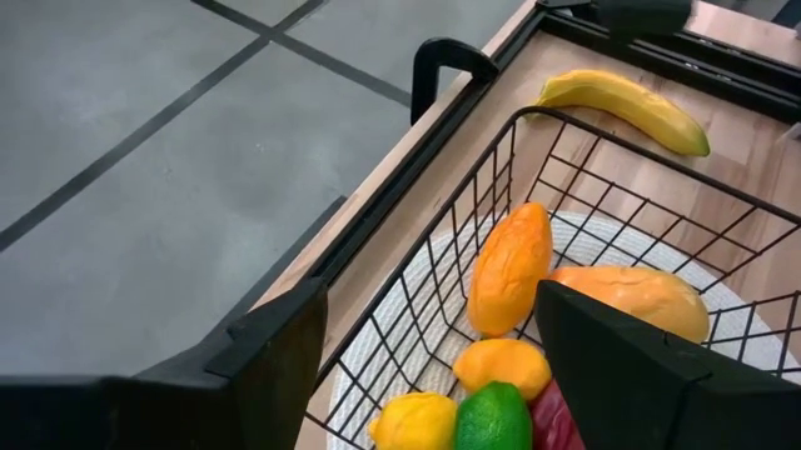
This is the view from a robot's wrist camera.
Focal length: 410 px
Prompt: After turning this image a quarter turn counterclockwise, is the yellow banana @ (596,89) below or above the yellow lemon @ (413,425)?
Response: above

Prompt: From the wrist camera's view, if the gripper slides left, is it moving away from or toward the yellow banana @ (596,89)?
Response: away from

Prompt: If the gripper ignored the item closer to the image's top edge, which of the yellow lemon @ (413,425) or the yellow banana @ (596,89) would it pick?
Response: the yellow lemon

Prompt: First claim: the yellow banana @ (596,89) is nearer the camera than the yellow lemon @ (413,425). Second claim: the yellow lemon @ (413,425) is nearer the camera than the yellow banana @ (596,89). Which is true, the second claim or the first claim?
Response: the second claim

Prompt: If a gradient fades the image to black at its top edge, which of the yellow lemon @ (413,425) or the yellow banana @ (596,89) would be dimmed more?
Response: the yellow banana

